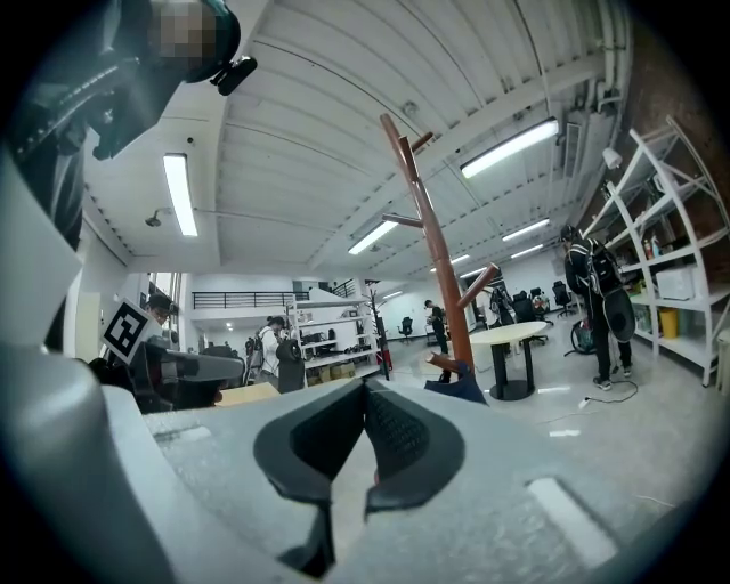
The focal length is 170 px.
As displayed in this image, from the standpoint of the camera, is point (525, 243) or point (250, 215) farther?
point (525, 243)

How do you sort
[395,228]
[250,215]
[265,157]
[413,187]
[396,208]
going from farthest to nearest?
1. [395,228]
2. [396,208]
3. [250,215]
4. [265,157]
5. [413,187]

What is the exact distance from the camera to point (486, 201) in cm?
257.8

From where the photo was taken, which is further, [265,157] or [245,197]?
[245,197]

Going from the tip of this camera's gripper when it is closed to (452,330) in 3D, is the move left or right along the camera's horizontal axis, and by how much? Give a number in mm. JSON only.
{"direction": "right", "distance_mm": 151}

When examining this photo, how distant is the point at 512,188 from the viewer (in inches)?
87.53

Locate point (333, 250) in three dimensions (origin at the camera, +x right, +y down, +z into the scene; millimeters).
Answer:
(-669, -832, 3141)

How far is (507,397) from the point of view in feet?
4.716

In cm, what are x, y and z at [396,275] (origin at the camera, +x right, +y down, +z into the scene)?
(84.9, -60.2, 533.4)

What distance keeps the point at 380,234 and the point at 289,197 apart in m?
1.373

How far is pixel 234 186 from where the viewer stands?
147.4cm

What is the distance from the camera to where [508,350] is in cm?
284.7

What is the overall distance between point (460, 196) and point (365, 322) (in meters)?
3.370

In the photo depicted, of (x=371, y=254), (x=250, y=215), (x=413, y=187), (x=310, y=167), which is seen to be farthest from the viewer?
(x=371, y=254)

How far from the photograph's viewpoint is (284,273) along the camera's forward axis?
11.878 ft

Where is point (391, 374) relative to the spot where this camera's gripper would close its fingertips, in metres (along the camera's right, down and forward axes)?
(0.525, 1.791, 3.636)

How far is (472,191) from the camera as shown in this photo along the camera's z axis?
2309mm

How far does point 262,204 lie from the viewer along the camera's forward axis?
1.900m

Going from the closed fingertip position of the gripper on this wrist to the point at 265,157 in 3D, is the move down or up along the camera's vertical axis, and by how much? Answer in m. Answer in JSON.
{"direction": "up", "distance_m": 1.415}

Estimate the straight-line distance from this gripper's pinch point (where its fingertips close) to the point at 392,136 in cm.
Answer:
53.4

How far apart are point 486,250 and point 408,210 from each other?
11.785ft

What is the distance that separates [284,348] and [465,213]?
366.1 cm

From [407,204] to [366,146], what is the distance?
1.246 m

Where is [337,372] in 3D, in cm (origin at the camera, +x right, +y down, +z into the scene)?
(-64.0, 154.6, 322.4)

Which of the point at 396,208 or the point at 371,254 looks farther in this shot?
the point at 371,254

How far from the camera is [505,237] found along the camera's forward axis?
3439mm

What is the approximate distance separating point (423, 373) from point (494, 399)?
5.978ft
